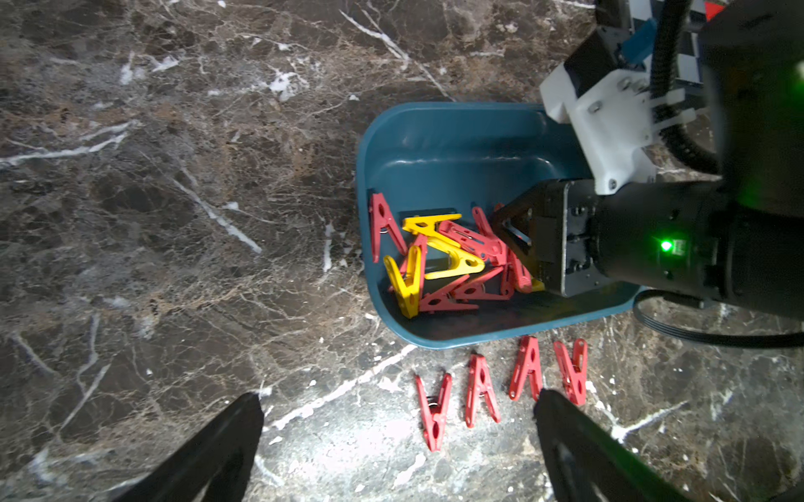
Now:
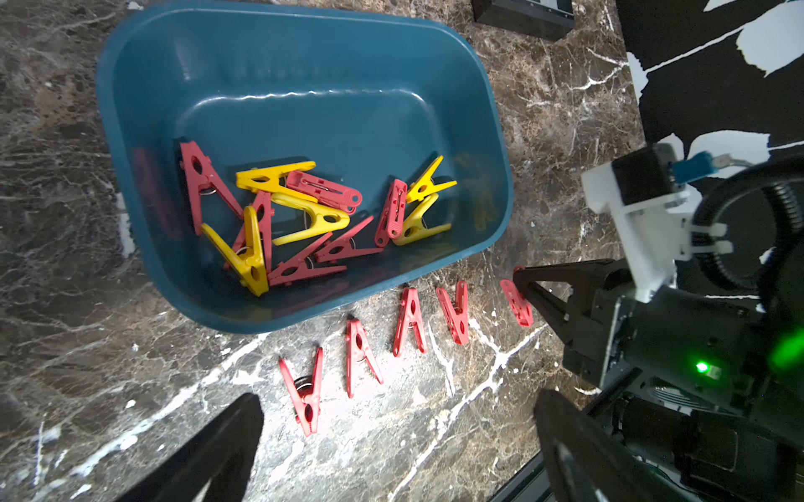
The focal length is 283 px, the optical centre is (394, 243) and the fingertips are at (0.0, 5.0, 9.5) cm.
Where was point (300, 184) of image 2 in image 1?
[450, 231]
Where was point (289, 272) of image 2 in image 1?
[434, 303]
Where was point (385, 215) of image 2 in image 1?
[510, 268]
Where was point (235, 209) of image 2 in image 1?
[401, 246]
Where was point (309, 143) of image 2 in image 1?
[458, 197]
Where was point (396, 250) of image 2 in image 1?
[521, 299]
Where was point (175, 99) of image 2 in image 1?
[372, 162]
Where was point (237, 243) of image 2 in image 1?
[401, 273]
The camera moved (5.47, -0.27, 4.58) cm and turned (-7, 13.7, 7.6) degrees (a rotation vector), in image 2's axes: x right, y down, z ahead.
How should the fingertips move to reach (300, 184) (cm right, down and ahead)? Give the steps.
In image 1: (450, 231)
Lens distortion: small
Without the rotation = (450, 231) rotated by (7, -13.7, -7.6) degrees = (378, 194)
Parallax in x = 378 - 300 = 78 px
Pixels from centre = 378 - 394 = -16 px
Depth = (focal length * move right - pixels from centre * move ahead) / parallax = (283 * 5.47 - (-16) * 4.58) / 78 = (1548.01 - (-73.28)) / 78 = 1621.29 / 78 = 20.8 cm
Right of the camera: about -7.0 cm
Down from the camera: about -4.1 cm
From the fingertips = (right, down, depth) - fingertips = (-7.0, -4.1, 20.8) - (0.0, 5.0, 9.5) = (-7.0, -9.1, 11.3) cm
Between the fingers? no
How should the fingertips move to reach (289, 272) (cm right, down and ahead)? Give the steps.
In image 1: (434, 303)
Lens distortion: small
Without the rotation = (434, 303) rotated by (7, -13.7, -7.6) degrees = (371, 266)
Parallax in x = 371 - 289 = 82 px
Pixels from centre = 371 - 394 = -23 px
Depth = (focal length * move right - pixels from centre * move ahead) / parallax = (283 * 5.47 - (-23) * 4.58) / 82 = (1548.01 - (-105.34)) / 82 = 1653.35 / 82 = 20.2 cm
Right of the camera: about -7.6 cm
Down from the camera: about 1.9 cm
From the fingertips = (right, down, depth) - fingertips = (-7.6, 1.9, 20.2) - (0.0, 5.0, 9.5) = (-7.6, -3.1, 10.7) cm
Between the fingers? no
